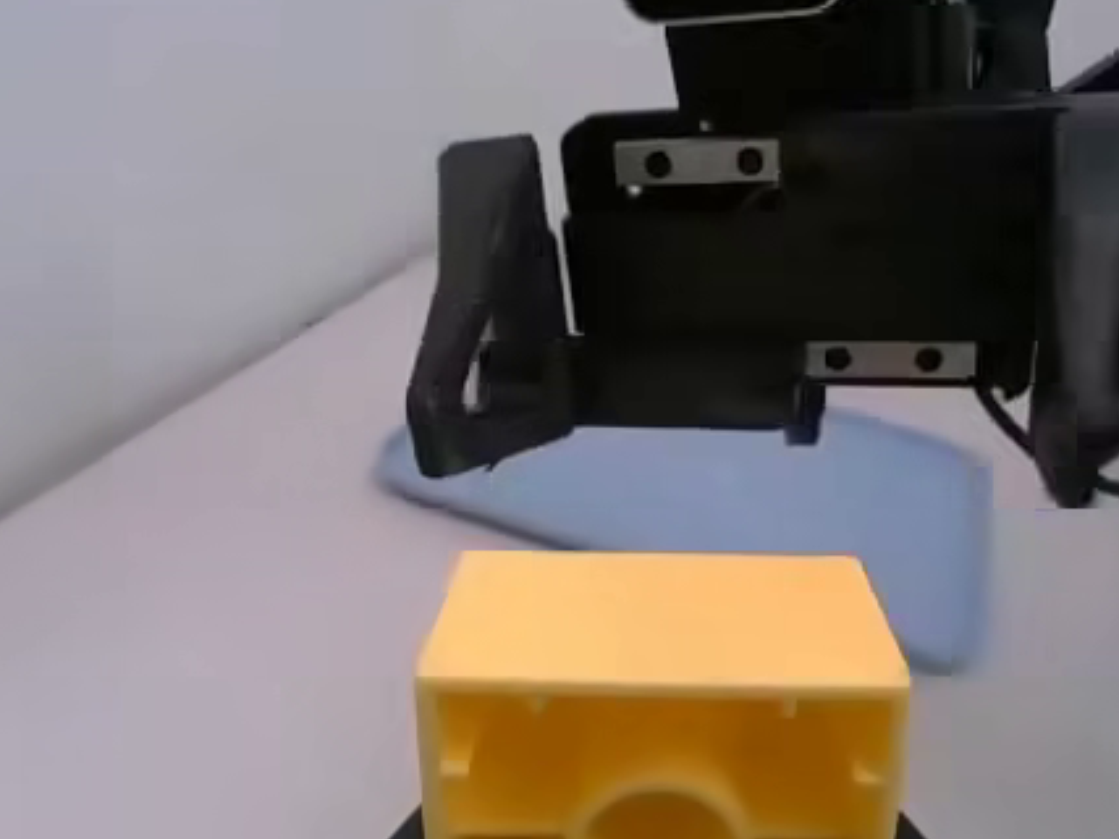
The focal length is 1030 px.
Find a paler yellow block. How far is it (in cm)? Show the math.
Pixel: (659, 735)
Edge pixels: (425, 824), (894, 824)
Span in the image = 894 - 425 = 469 px
True span ≈ 3.1 cm
Distance = focal length * true span / span in the image = 1030 * 3.1 / 469 = 6.8 cm
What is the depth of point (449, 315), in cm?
16.9
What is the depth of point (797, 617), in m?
0.07
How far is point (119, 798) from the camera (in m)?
0.41
